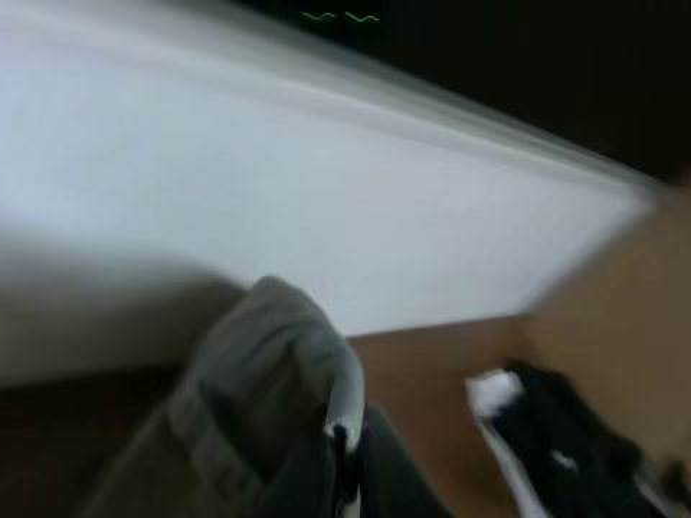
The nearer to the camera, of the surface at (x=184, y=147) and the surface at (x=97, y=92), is the surface at (x=97, y=92).
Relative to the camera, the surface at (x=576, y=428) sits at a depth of 82 centimetres.
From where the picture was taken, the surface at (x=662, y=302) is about 83 centimetres away.
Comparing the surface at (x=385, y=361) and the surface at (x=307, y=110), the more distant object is the surface at (x=385, y=361).
